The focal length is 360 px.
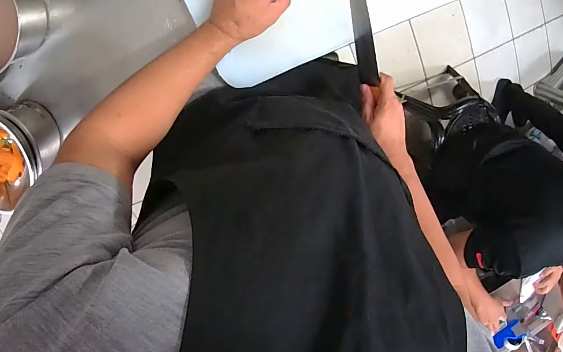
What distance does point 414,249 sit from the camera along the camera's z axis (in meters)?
0.321

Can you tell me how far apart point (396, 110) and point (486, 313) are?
0.732 metres

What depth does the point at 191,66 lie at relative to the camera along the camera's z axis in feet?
1.367

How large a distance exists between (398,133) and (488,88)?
3.844 ft

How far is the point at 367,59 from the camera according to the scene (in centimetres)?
52.1

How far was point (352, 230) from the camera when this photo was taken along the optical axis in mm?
283

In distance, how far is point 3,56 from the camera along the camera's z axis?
0.385 meters

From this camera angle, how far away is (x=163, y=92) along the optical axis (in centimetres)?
40.0

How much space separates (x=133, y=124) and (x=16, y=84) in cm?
34.8

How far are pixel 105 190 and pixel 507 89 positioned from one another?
1.651m

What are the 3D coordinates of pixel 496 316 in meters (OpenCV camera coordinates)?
(0.642, 0.443, 0.862)

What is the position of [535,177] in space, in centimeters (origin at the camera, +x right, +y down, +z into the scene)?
(63.5, 3.2, 72.3)

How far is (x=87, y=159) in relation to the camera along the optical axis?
30.9cm

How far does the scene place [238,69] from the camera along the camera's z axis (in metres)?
0.521

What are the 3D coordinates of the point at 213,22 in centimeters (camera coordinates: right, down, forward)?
(-9.0, -20.4, 43.5)

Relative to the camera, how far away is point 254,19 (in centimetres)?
44.1

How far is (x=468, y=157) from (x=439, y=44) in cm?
61.1
